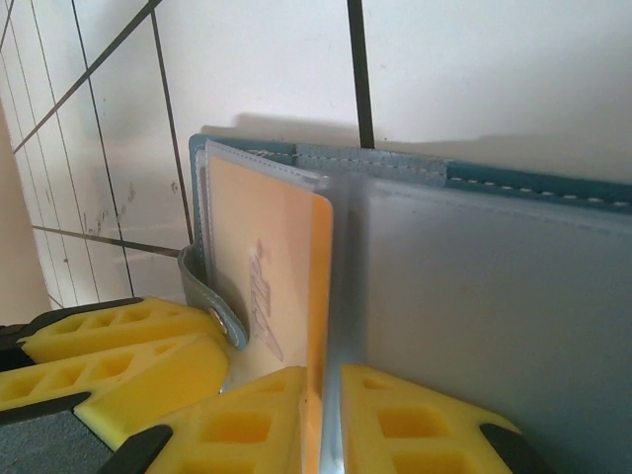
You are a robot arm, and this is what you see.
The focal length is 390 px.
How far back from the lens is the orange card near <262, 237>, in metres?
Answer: 0.104
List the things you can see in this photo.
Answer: I can see an open blue-grey holder with clear sleeves and a snap strap, an orange card in it, yellow and black gripper fingers, and white tiles with dark lines.
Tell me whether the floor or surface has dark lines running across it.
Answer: Yes, it does.
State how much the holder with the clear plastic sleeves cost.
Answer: I can't tell its price from a photo.
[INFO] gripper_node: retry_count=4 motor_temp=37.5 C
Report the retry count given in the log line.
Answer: The retry count is 4.
